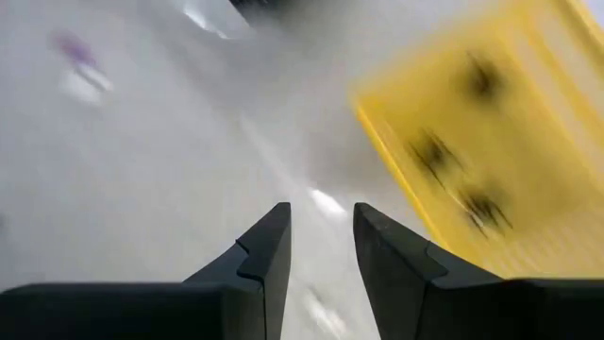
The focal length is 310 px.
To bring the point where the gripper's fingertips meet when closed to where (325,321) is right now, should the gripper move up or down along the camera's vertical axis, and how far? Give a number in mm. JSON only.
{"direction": "down", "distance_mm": 103}

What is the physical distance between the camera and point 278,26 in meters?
0.237

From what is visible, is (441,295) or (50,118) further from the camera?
(50,118)

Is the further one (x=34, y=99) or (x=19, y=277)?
(x=19, y=277)

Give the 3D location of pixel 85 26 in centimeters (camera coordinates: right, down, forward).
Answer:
(-19.6, -13.0, 28.1)

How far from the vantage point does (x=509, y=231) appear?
20.4 cm

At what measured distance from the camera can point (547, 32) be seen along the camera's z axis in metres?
0.163

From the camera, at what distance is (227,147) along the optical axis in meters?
0.255

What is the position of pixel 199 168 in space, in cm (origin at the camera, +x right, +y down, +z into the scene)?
(-8.5, 0.0, 26.3)

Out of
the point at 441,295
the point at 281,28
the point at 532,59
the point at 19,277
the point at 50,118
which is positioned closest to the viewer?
the point at 441,295

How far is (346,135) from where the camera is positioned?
9.11 inches

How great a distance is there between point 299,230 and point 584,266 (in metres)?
0.180

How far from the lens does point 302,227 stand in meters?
0.245

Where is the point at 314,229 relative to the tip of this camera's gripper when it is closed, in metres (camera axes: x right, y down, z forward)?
(0.002, 0.029, 0.134)

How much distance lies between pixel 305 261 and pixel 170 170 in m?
0.140

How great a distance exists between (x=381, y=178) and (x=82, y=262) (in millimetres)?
297

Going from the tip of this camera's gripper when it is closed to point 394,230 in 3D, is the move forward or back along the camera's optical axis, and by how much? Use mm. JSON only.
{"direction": "back", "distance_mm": 26}

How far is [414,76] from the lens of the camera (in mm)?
191

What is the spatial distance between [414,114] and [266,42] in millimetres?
124

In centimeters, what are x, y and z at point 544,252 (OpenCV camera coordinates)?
(15.6, 5.3, 19.5)

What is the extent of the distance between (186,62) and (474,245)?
0.854ft

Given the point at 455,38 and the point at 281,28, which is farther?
the point at 281,28

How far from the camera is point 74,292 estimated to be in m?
0.035

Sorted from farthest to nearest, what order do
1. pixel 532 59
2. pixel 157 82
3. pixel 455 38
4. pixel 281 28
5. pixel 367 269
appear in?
pixel 157 82 → pixel 281 28 → pixel 455 38 → pixel 532 59 → pixel 367 269

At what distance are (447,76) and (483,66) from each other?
2.2 cm

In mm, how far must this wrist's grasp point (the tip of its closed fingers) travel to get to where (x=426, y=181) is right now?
131

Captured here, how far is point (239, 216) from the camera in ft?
0.846
